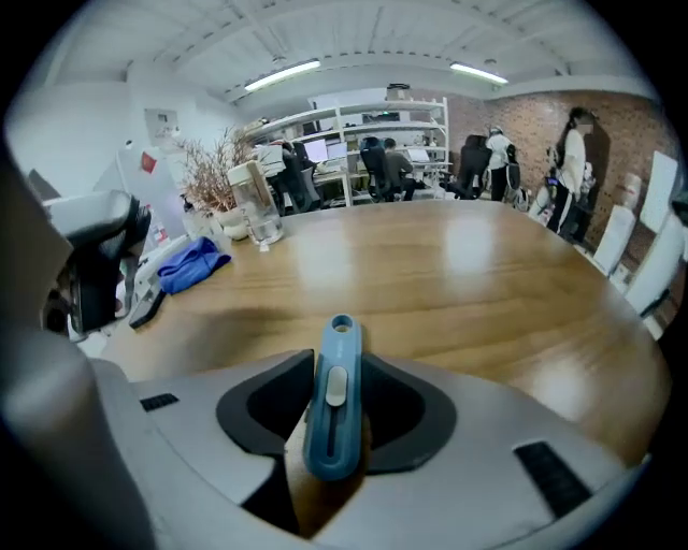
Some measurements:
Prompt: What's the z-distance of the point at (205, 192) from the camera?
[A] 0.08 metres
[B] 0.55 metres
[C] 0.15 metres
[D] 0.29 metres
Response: [D] 0.29 metres

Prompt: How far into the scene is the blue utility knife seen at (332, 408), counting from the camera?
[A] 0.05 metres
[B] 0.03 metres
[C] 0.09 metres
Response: [C] 0.09 metres

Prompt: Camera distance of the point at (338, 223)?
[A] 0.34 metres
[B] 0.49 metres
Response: [A] 0.34 metres

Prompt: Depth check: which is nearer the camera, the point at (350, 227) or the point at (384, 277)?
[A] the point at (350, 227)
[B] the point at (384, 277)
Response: [B] the point at (384, 277)

